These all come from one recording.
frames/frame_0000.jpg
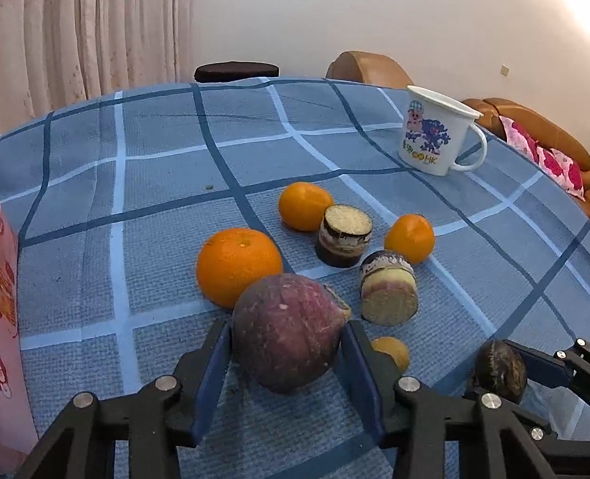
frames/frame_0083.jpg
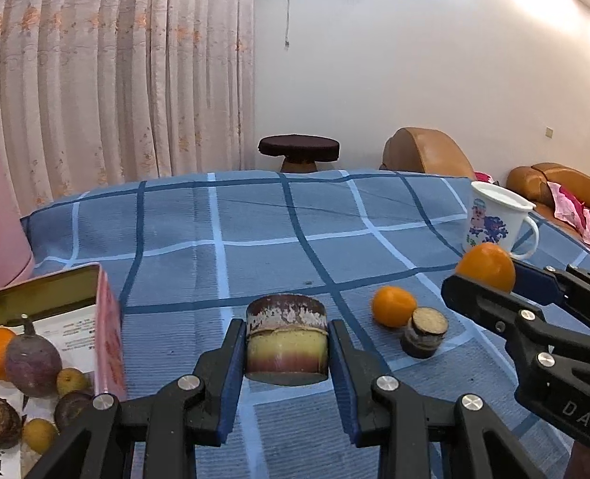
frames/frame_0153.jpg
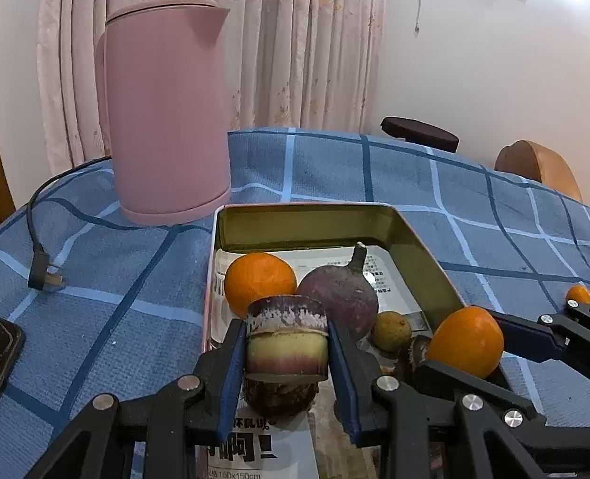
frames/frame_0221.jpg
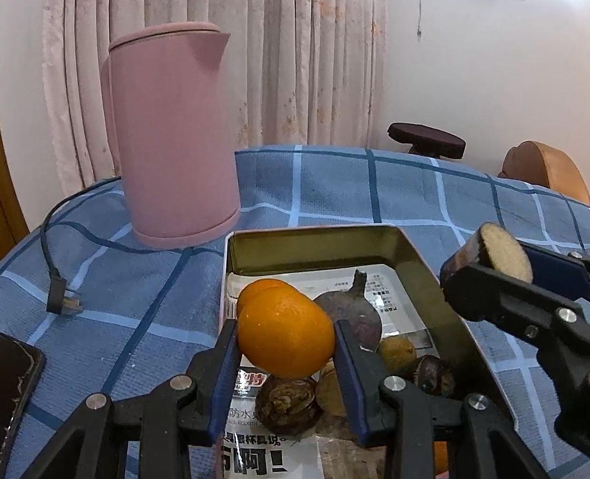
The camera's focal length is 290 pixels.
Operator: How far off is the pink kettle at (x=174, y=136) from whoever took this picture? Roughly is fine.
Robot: ~0.24 metres
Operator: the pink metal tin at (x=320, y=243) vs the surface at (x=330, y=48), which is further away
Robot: The surface at (x=330, y=48)
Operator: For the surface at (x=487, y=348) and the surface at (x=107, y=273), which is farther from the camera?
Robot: The surface at (x=107, y=273)
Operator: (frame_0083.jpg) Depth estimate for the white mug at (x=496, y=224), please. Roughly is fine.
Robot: ~0.31 metres
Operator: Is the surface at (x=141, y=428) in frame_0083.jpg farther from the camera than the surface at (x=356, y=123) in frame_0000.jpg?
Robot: No
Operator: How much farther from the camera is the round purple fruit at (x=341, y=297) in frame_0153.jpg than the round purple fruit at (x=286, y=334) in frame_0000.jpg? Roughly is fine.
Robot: 0.05 metres
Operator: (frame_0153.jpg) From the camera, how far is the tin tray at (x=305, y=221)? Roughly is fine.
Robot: ~0.24 metres
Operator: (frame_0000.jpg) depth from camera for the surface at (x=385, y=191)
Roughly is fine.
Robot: ~0.27 metres
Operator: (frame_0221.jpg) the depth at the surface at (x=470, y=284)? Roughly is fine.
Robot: ~0.09 metres
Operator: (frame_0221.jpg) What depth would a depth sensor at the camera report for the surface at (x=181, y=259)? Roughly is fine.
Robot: ~0.27 metres
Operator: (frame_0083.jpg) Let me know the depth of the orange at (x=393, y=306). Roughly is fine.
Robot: ~0.23 metres
